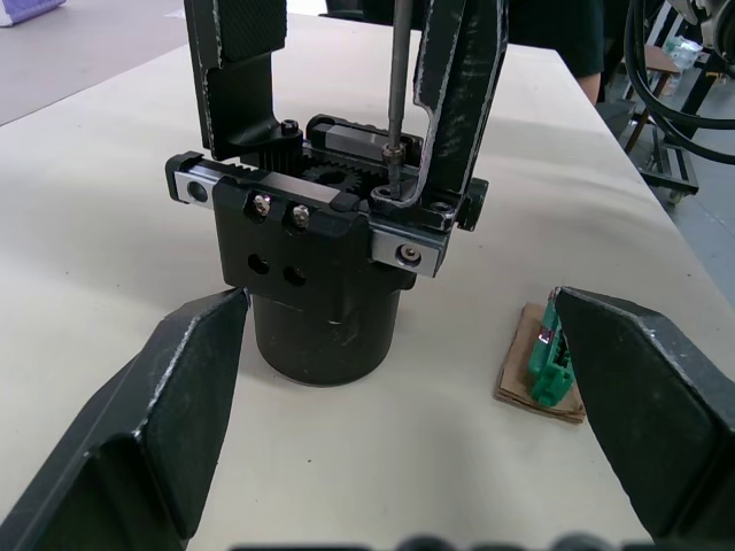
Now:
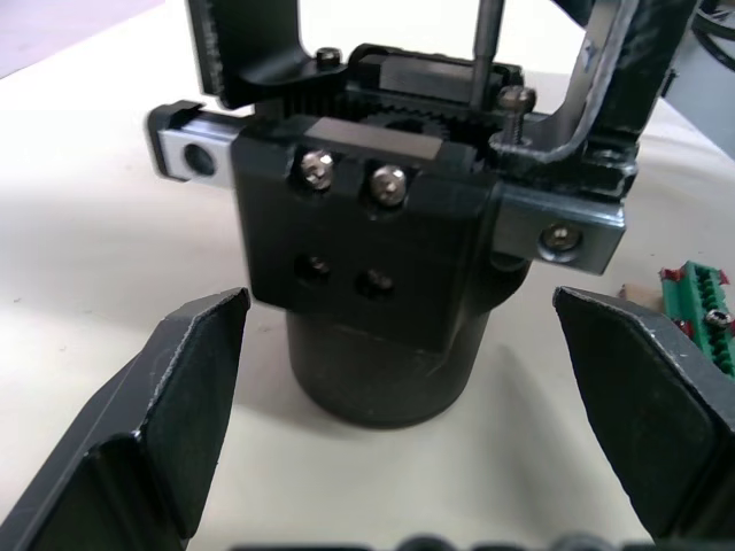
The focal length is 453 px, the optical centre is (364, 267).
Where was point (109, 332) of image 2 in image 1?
[130, 302]
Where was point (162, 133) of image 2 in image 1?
[176, 173]
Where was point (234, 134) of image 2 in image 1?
[218, 178]
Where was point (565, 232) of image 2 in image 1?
[412, 250]
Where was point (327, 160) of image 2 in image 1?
[267, 199]
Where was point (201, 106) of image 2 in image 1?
[202, 155]
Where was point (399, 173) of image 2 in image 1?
[306, 210]
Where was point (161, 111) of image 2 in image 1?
[175, 159]
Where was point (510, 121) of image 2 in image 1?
[389, 179]
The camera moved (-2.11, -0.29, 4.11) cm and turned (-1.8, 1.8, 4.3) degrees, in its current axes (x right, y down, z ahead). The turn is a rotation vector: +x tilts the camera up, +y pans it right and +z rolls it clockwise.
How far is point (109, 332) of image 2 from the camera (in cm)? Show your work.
In image 1: (130, 302)
Lens distortion: small
Corrected for the turn = (130, 302) rotated by (1.8, -1.8, -4.3) degrees = (115, 306)
Parallax in y = 306 - 332 = -26 px
Pixels from centre = 306 - 267 = 39 px
Depth = (focal length · move down - pixels from centre · move ahead) / parallax = (453 · (-0.29) - 39 · 4.11) / (-26) = (-131.37 - 160.29) / (-26) = -291.66 / (-26) = 11.2 cm
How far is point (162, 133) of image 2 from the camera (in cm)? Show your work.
In image 1: (176, 173)
Lens distortion: small
Corrected for the turn = (176, 173) rotated by (1.8, -1.8, -4.3) degrees = (151, 172)
Parallax in y = 172 - 133 = 39 px
Pixels from centre = 172 - 267 = -95 px
Depth = (focal length · move down - pixels from centre · move ahead) / parallax = (453 · (-0.29) - (-95) · 4.11) / 39 = (-131.37 - (-390.45)) / 39 = 259.08 / 39 = 6.6 cm
